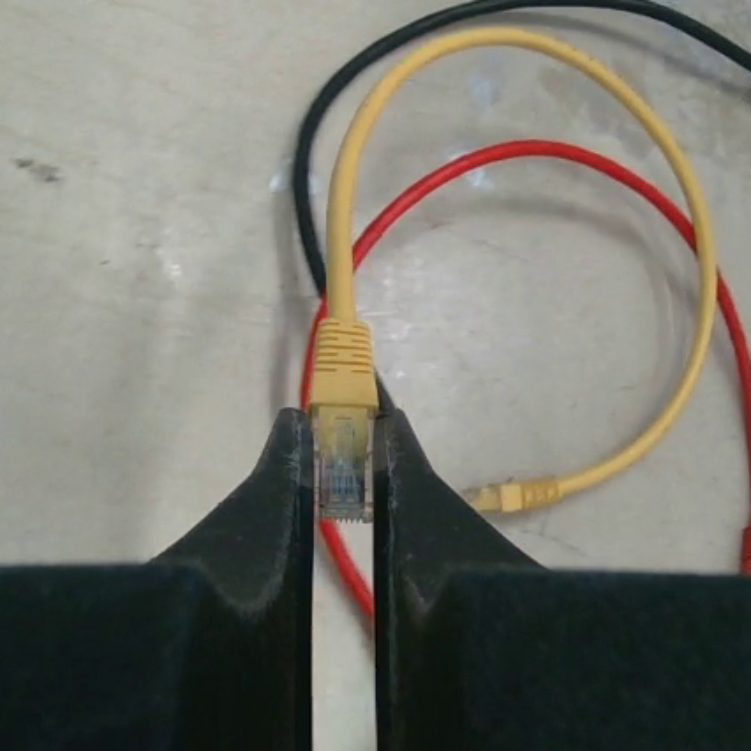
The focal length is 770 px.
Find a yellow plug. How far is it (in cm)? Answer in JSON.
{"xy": [342, 385], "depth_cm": 14.6}
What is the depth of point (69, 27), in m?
0.271
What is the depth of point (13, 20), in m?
0.266
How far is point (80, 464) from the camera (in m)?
0.233
